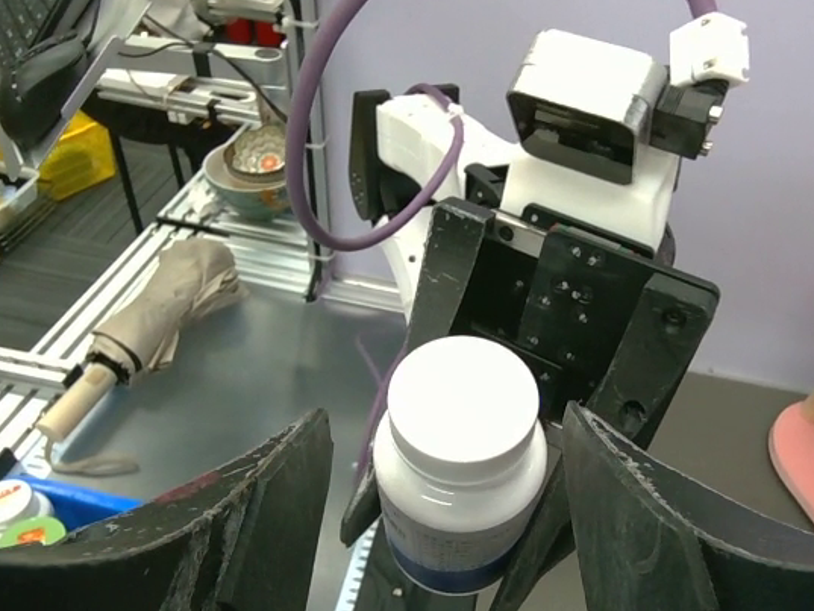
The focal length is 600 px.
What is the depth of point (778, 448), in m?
0.711
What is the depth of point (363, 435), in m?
0.702
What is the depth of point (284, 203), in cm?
93.8
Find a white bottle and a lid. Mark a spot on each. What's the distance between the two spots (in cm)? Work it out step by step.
White bottle: pixel (458, 448), depth ≈ 14.3 cm
Lid: pixel (461, 396), depth ≈ 15.2 cm
Gap across the image ≈ 1.2 cm
Depth gap = 15.2 - 14.3 = 0.9 cm
Straight-line distance = sqrt(gap across the image^2 + depth gap^2) = sqrt(1.2^2 + 0.9^2) = 1.5 cm
